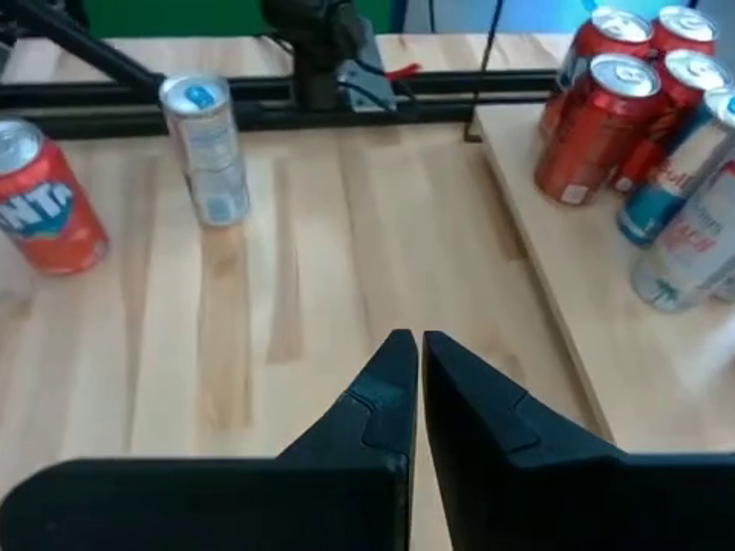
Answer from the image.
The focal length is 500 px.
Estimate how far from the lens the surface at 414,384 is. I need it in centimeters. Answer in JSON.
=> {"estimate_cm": 7.8}
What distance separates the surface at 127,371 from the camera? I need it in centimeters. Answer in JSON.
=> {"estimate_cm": 39.1}
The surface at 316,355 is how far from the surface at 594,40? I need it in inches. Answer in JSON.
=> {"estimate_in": 14.0}
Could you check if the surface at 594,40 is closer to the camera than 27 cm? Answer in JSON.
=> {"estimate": false}
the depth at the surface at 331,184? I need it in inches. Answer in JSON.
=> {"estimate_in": 20.3}
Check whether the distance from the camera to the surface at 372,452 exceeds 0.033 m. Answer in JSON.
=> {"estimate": true}
